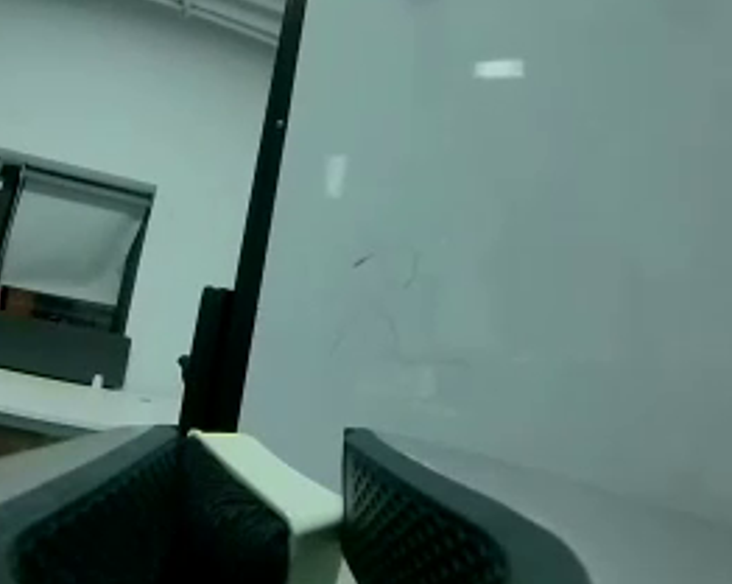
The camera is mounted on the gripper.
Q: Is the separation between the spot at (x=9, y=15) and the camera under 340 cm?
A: Yes
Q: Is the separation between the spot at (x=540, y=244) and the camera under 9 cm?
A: No
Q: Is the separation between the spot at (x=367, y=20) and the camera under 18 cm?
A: No
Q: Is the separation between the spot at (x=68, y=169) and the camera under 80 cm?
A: No
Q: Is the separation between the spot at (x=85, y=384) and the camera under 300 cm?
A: Yes
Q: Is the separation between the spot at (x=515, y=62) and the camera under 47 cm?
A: Yes
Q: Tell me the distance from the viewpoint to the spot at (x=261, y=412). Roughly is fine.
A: Approximately 23 cm
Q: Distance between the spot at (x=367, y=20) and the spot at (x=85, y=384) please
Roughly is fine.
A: Approximately 196 cm
